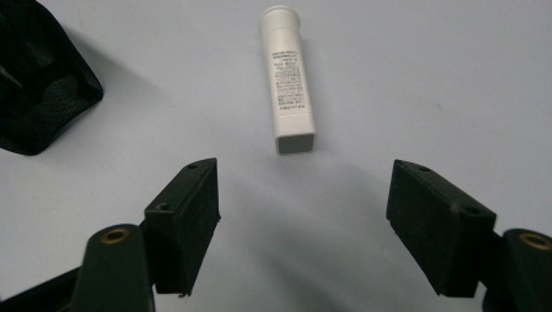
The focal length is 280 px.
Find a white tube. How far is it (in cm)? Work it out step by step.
Location: (290, 78)
Edges: (269, 81), (304, 76)
Apparent size = √((304 − 269)² + (81 − 76)²) = 35 px
True size ≈ 1.8 cm
Depth = focal length × true size ÷ apparent size = 280 × 1.8 ÷ 35 = 14.4 cm
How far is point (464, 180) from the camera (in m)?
0.14
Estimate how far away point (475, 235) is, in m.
0.06
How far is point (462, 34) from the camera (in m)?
0.18
